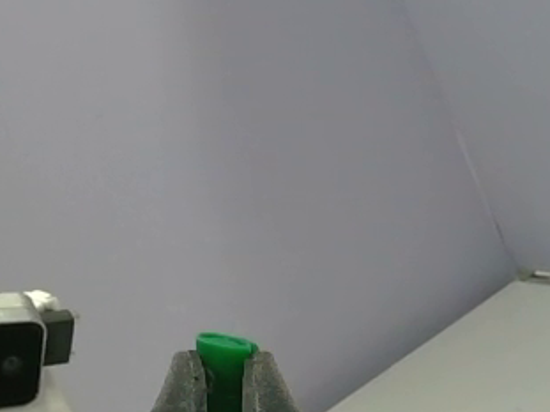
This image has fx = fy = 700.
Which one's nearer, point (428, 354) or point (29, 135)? point (29, 135)
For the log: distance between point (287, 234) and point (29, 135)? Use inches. 12.4
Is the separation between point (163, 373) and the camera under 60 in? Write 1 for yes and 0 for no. 1
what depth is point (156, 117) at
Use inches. 30.9
